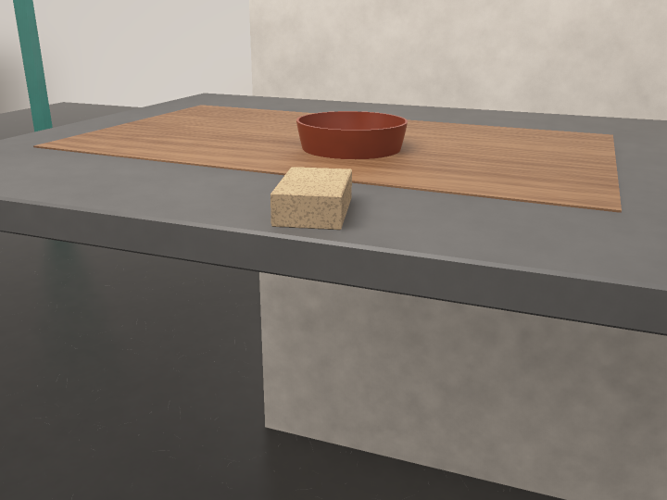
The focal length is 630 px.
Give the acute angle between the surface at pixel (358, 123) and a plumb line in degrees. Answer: 11
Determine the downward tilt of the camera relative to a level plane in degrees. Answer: 21
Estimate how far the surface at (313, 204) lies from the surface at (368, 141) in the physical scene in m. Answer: 0.191
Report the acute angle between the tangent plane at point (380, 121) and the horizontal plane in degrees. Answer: 80
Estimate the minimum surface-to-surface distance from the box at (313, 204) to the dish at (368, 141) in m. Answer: 0.114
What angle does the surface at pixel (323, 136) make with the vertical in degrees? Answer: 10
